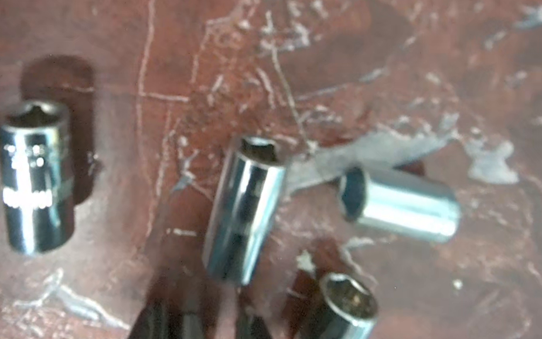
Ranking pixel (253,167) and pixel (93,338) by depth, the farther comes out as pixel (93,338).
In this image, the depth of pixel (153,167) is roughly 0.080m.
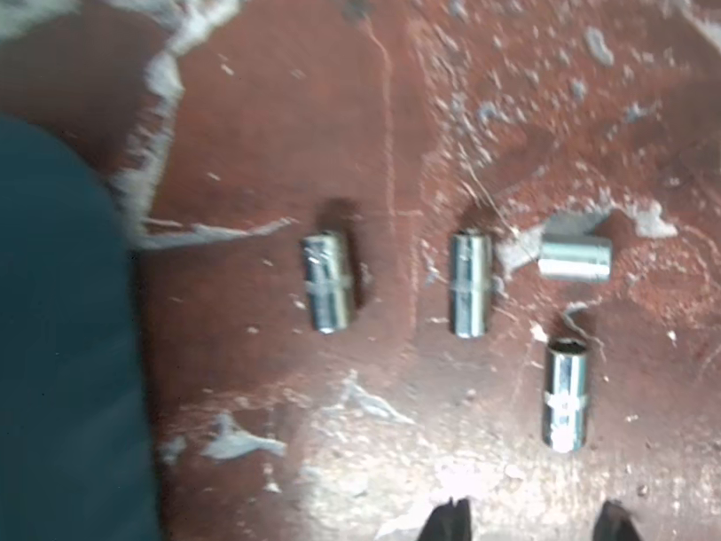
Ranking pixel (643,70) and pixel (600,392) by depth, the farther comes out as pixel (600,392).
In this image, the depth of the box at (9,316) is roughly 0.151m.
